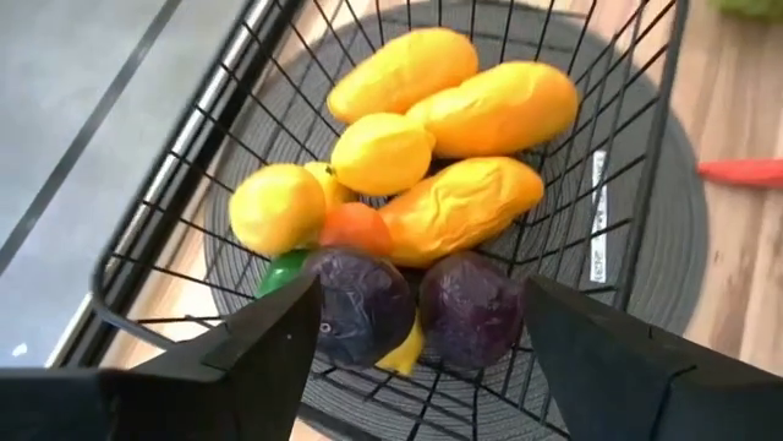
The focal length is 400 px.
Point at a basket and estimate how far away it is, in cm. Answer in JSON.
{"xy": [257, 121], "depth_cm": 34.5}
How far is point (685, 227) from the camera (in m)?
0.263
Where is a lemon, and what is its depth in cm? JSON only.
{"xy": [275, 202], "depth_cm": 21.5}
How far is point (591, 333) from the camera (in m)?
0.076
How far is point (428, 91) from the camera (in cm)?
27.3
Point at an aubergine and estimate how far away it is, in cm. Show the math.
Position in the image: (469, 294)
Edges: (423, 280), (513, 343)
Size in the image = √((513 - 423)² + (343 - 280)²) = 110 px
Real size ≈ 6.0 cm
Distance from the camera = focal length × real size / size in the image = 400 × 6.0 / 110 = 21.8 cm
